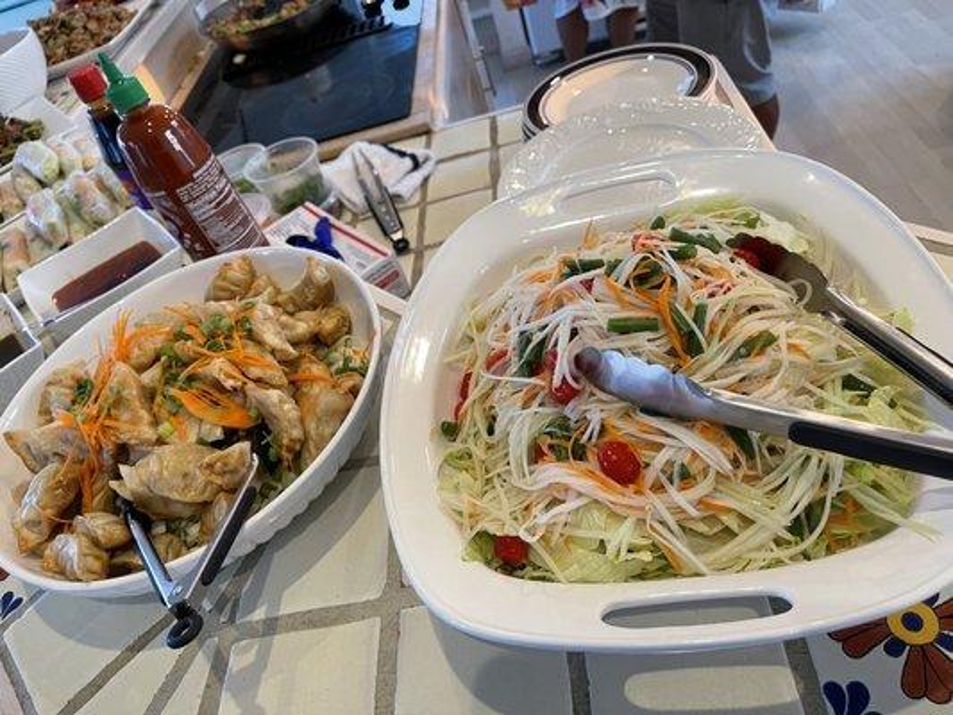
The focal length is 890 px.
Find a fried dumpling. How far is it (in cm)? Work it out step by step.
Pixel: (168, 481)
Endpoints: (117, 490), (208, 474)
Apparent size = √((208 - 117)² + (490 - 474)²) = 92 px
Physical size ≈ 6.8 cm
Distance = focal length × physical size / apparent size = 890 × 6.8 / 92 = 65.8 cm
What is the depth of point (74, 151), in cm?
125.4
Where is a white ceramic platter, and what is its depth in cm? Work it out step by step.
Pixel: (626, 138)
Endpoints: (505, 167), (742, 117)
Apparent size = √((742 - 505)² + (167 - 117)²) = 242 px
Physical size ≈ 23.9 cm
Distance = focal length × physical size / apparent size = 890 × 23.9 / 242 = 87.9 cm
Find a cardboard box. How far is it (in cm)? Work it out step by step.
Pixel: (347, 247)
Endpoints: (283, 217), (408, 281)
Apparent size = √((408 - 283)² + (281 - 217)²) = 140 px
Physical size ≈ 14.6 cm
Distance = focal length × physical size / apparent size = 890 × 14.6 / 140 = 92.8 cm
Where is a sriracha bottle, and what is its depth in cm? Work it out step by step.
Pixel: (179, 172)
Endpoints: (99, 56), (236, 249)
Apparent size = √((236 - 99)² + (249 - 56)²) = 237 px
Physical size ≈ 22.1 cm
Distance = focal length × physical size / apparent size = 890 × 22.1 / 237 = 83.0 cm
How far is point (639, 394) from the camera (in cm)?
61.2
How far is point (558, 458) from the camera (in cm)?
63.9
